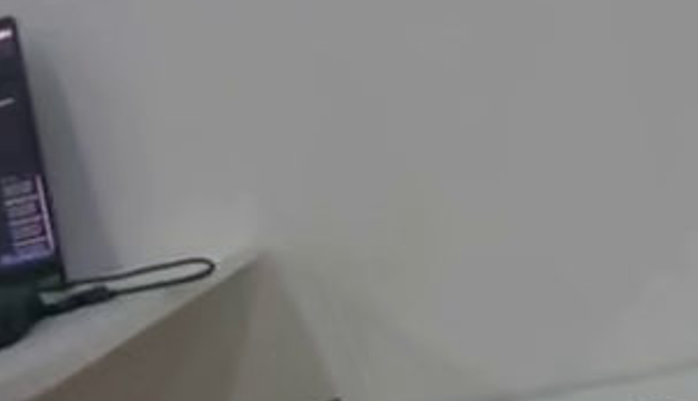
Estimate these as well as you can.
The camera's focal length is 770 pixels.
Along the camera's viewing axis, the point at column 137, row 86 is 774mm out.
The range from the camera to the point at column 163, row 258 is 794mm.
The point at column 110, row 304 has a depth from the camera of 592mm.
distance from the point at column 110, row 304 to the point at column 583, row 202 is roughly 399mm
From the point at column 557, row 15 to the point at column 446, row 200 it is 193mm.
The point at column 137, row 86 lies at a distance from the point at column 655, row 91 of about 484mm.
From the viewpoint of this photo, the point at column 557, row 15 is 652mm away.
